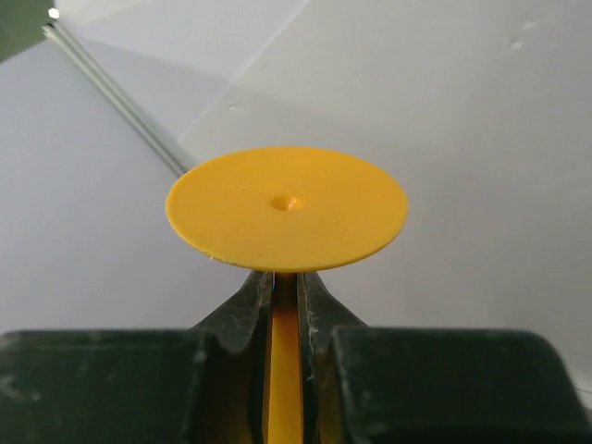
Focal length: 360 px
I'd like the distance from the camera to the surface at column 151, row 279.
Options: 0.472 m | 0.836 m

0.836 m

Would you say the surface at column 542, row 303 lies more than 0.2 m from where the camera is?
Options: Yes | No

Yes

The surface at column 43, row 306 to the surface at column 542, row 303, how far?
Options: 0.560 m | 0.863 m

0.863 m

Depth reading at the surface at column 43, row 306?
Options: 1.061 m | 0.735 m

0.735 m

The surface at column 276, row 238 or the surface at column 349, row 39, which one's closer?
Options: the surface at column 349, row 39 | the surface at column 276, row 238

the surface at column 276, row 238

